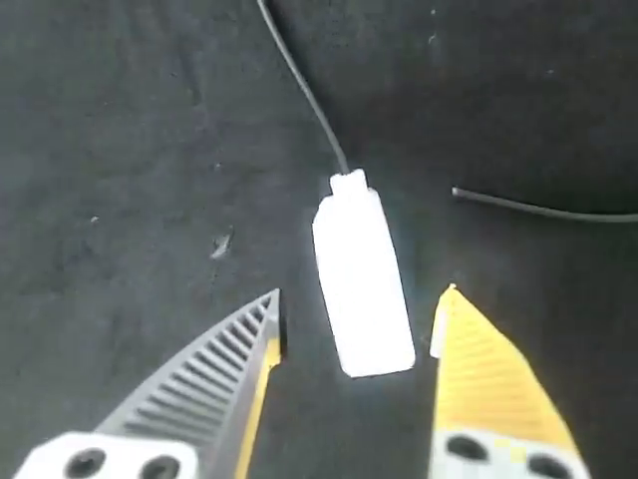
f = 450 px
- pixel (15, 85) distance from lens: 12.9cm
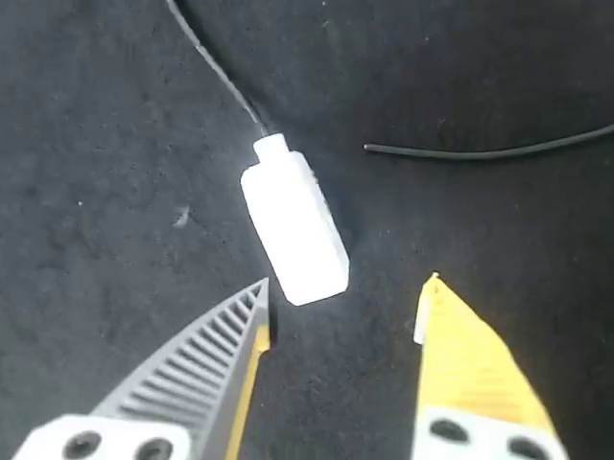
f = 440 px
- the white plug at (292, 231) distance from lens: 13.7cm
